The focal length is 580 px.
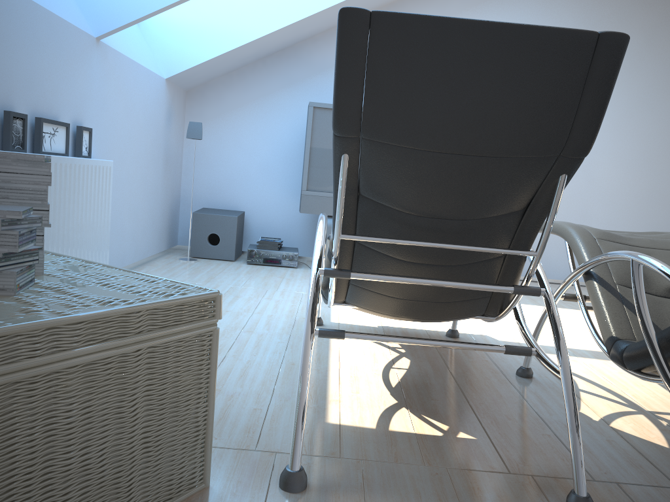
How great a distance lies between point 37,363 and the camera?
1.02m

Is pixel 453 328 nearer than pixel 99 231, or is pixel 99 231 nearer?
pixel 453 328

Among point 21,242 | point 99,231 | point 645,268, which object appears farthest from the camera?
point 99,231

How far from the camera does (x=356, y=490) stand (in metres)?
1.53

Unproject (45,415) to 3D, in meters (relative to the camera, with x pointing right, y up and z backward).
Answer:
(-0.53, -0.30, -1.06)

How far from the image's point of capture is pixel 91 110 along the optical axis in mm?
3433

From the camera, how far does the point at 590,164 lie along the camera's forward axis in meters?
5.53

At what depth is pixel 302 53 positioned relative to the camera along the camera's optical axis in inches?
213

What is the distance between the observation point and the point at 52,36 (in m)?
2.91

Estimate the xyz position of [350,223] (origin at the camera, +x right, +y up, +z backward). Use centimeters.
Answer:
(5, 9, -190)

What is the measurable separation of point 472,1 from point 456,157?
4.34 metres

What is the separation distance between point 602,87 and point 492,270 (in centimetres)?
71

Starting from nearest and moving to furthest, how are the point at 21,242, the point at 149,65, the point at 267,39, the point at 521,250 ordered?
the point at 21,242 < the point at 521,250 < the point at 149,65 < the point at 267,39

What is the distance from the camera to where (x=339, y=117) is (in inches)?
62.3

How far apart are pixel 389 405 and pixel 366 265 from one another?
0.54m

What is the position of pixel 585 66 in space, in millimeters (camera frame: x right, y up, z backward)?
(645, 475, -1495)

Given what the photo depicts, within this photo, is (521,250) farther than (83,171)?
No

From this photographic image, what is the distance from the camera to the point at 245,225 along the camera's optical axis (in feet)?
18.4

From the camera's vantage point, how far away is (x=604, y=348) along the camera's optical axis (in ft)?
6.66

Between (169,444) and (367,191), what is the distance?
92 cm

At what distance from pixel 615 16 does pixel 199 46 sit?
12.4ft

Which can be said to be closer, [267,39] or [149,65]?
[149,65]

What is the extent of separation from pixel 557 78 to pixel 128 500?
57.3 inches
